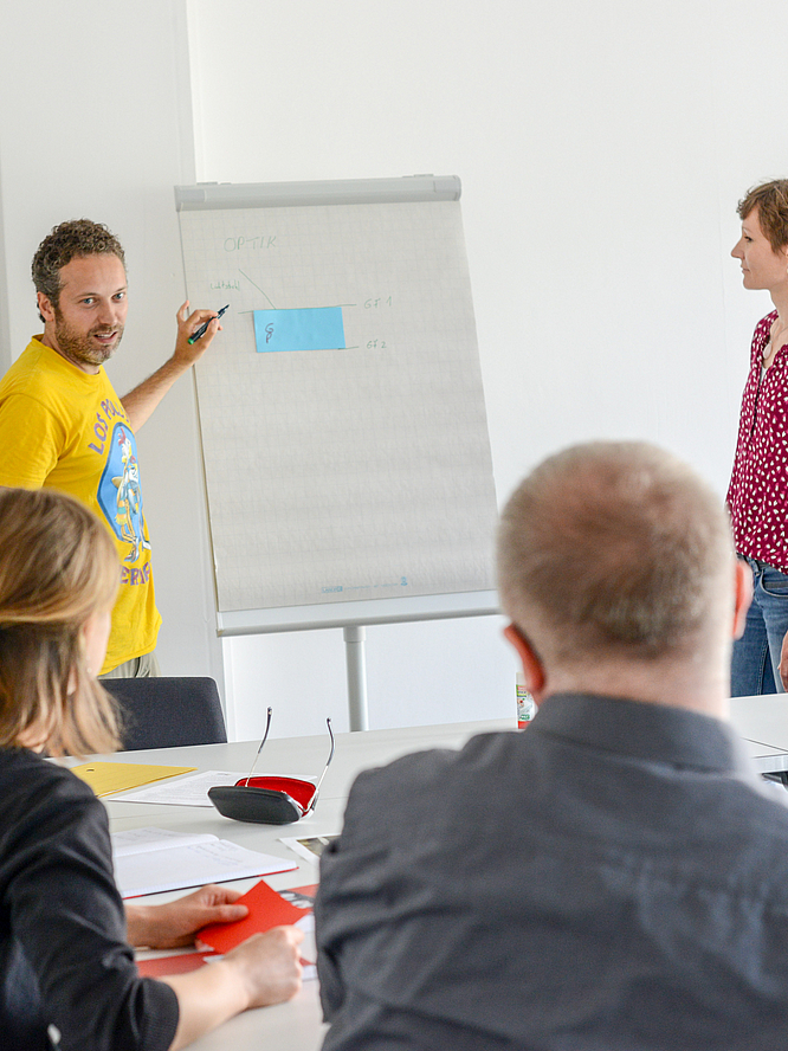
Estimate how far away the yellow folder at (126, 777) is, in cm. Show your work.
Edges: (69, 768), (196, 768)
Real size ≈ 22.1 cm
Size in the image = 196 − 69 = 127 px
Focal length ≈ 1210 px
Depth = focal length × real size / size in the image = 1210 × 22.1 / 127 = 210.6 cm
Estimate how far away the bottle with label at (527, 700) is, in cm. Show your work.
Edges: (521, 672), (524, 729)
Real size ≈ 12.6 cm
Size in the image = √((524 − 521)² + (729 − 672)²) = 57 px
Depth = focal length × real size / size in the image = 1210 × 12.6 / 57 = 267.5 cm
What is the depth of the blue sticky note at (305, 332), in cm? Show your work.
Edges: (254, 330), (343, 326)
Real size ≈ 24.1 cm
Size in the image = √((343 − 254)² + (330 − 326)²) = 89 px
Depth = focal length × real size / size in the image = 1210 × 24.1 / 89 = 327.7 cm
